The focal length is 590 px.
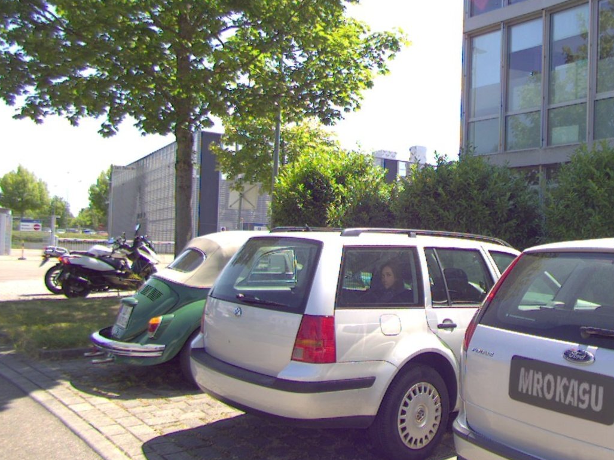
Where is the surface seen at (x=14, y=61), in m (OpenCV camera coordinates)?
(-4.49, -2.52, 10.03)

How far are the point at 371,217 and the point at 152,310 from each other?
7.27 m

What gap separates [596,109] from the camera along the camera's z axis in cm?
1245

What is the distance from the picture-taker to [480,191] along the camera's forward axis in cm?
1013

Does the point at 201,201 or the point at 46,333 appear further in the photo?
the point at 201,201

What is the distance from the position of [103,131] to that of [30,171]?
77.3 meters

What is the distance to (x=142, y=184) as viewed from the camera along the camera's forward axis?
5996 cm

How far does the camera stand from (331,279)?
3.57 meters

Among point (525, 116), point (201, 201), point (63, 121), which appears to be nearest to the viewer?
point (63, 121)

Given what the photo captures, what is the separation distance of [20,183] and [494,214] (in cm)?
8042

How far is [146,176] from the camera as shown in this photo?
190ft

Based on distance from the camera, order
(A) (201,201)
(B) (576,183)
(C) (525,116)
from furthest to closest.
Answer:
(A) (201,201), (C) (525,116), (B) (576,183)

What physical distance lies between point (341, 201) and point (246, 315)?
32.4 ft

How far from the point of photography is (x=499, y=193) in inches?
397

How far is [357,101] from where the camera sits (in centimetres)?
1128

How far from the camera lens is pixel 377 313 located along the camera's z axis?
365 cm

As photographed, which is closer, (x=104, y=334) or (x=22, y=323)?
(x=104, y=334)

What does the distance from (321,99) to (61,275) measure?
19.4 feet

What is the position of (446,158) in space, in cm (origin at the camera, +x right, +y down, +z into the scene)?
(278, -138, 1145)

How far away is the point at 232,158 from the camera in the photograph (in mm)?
20512

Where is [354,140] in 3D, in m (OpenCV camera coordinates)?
(1.16, -2.08, 14.19)

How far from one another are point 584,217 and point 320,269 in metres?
6.59
